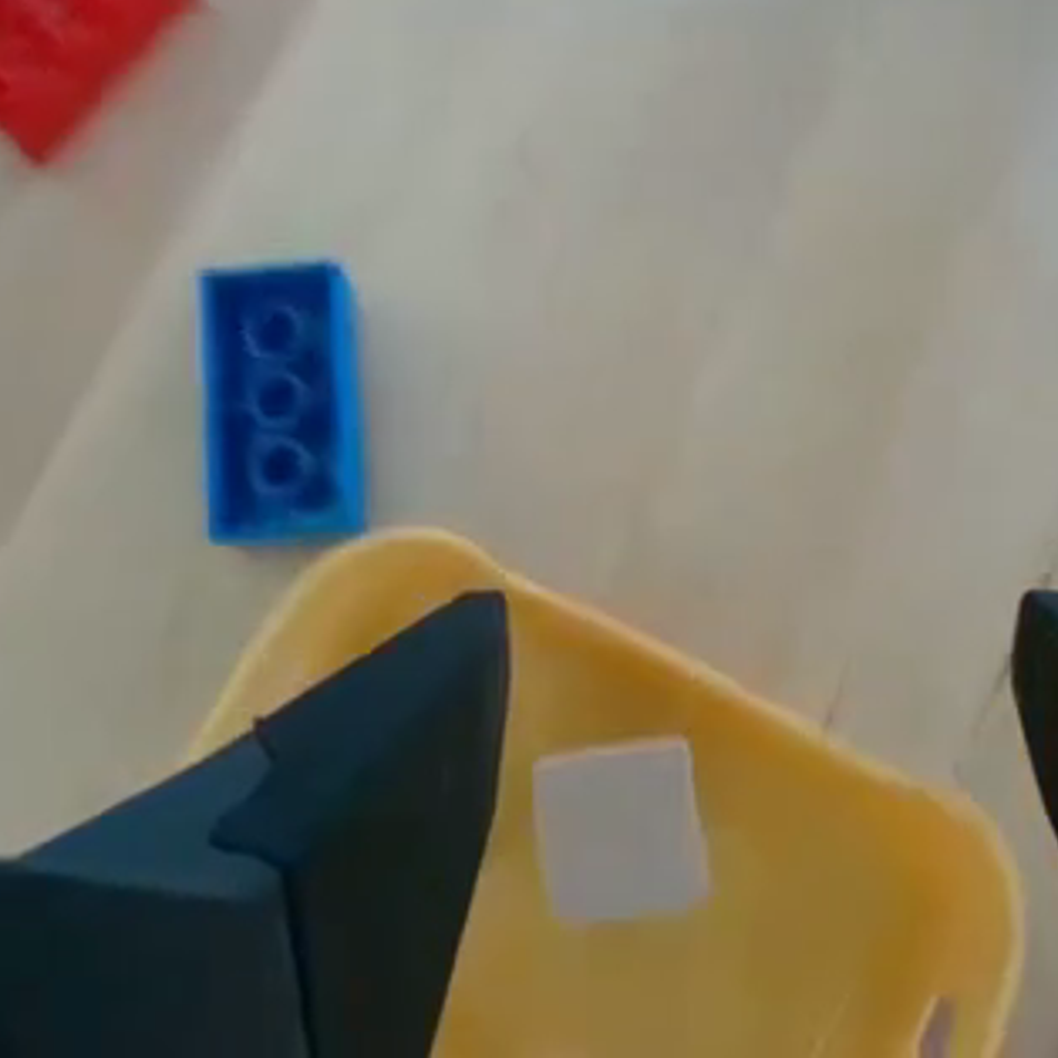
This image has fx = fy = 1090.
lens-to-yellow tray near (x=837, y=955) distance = 252 mm
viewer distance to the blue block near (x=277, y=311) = 261 mm
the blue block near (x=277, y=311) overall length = 66 mm
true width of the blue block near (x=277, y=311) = 35 mm
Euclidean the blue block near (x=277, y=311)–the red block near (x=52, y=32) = 96 mm
